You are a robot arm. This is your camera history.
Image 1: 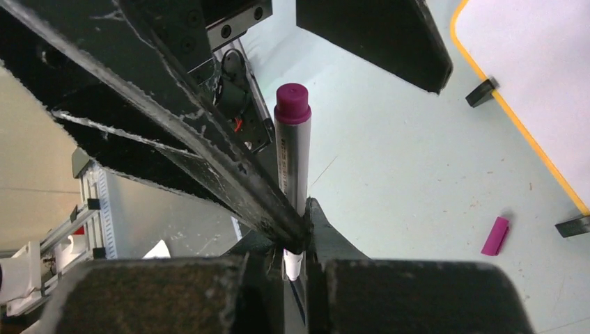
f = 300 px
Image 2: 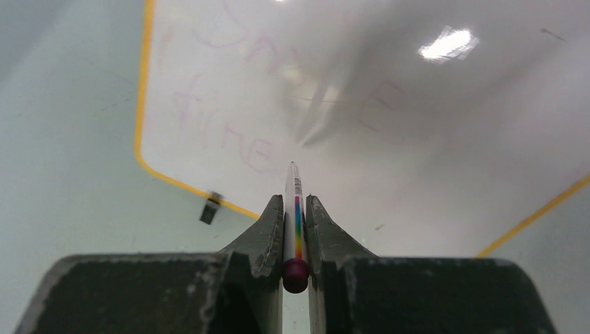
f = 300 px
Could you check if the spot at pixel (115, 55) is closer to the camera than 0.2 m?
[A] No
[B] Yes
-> [A]
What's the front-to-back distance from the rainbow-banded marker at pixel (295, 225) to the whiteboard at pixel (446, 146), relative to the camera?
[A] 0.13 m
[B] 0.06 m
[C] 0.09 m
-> [A]
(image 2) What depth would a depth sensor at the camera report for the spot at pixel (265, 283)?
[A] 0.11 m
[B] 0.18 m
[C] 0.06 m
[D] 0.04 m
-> [C]
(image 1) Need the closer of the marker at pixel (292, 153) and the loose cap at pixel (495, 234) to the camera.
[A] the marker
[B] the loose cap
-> [A]
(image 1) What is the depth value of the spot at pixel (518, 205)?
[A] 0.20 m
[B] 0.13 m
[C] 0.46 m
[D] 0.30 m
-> [D]
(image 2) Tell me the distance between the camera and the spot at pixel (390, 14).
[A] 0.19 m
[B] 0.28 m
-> [A]
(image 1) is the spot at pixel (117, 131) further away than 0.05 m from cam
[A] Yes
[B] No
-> [A]
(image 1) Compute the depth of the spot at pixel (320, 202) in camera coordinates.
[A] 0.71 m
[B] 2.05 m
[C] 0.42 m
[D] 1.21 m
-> [C]
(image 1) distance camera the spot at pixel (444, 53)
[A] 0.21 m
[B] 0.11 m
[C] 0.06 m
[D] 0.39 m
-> [B]
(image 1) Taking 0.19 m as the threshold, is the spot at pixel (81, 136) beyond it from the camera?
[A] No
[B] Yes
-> [A]
